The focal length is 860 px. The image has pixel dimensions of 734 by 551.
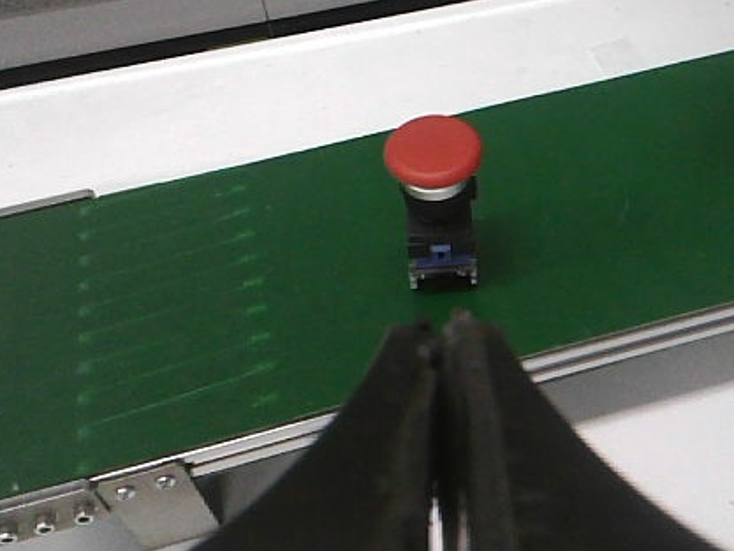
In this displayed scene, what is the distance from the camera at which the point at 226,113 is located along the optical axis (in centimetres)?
56.5

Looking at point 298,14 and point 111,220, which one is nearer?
point 111,220

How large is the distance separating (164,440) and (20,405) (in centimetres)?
6.5

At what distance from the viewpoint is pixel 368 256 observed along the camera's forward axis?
0.40 metres

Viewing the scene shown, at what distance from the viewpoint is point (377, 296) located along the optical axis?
38.2cm

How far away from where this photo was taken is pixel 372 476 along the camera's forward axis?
0.266ft

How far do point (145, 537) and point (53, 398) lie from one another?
72 millimetres

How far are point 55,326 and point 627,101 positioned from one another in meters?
0.29

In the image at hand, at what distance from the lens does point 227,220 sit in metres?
0.42

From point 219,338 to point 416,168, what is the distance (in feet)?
0.39

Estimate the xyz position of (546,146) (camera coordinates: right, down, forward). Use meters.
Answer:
(0.089, -0.064, 0.422)

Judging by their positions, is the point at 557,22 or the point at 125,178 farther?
the point at 557,22

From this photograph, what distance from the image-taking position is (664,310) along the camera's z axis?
35.8 cm

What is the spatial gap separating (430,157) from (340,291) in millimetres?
88

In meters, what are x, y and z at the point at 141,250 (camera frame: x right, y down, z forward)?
(-0.105, -0.012, 0.415)

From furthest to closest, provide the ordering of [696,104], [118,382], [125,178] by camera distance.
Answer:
[125,178] > [696,104] > [118,382]

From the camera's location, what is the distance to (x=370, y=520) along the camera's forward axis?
0.242ft

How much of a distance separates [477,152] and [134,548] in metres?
0.23

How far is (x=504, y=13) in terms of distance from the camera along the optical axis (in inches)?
23.46

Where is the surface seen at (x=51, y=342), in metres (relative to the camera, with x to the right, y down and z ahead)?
(-0.134, 0.028, 0.391)

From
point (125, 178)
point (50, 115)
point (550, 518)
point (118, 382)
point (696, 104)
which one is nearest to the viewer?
point (550, 518)

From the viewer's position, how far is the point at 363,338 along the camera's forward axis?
14.58 inches
